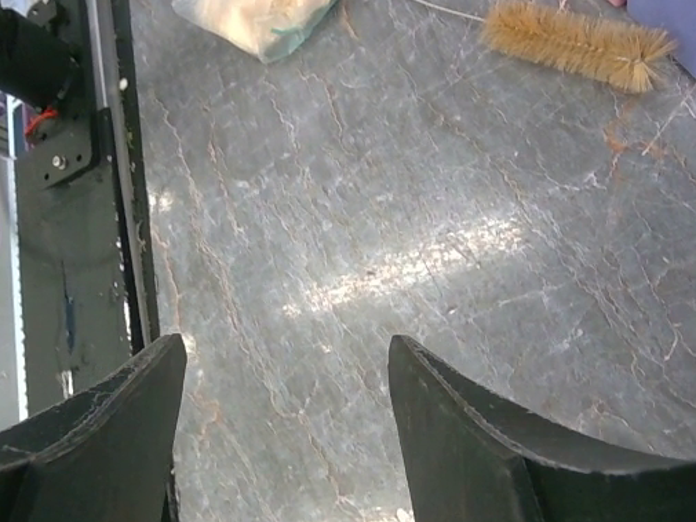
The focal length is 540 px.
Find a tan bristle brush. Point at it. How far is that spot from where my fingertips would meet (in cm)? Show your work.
Where the fingertips would meet: pixel (285, 352), depth ≈ 14.9 cm
Tan bristle brush: pixel (618, 54), depth ≈ 24.6 cm
Ahead = object depth - fingertip depth = 24.6 - 14.9 = 9.7 cm
Right of the fingertips ≈ 15.2 cm
Down from the fingertips ≈ -12.3 cm
Total distance = sqrt(ahead^2 + right^2 + down^2) = sqrt(9.7^2 + 15.2^2 + (-12.3)^2) = 21.8 cm
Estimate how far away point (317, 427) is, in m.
0.311
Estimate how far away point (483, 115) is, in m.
0.295
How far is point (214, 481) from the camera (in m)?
0.338
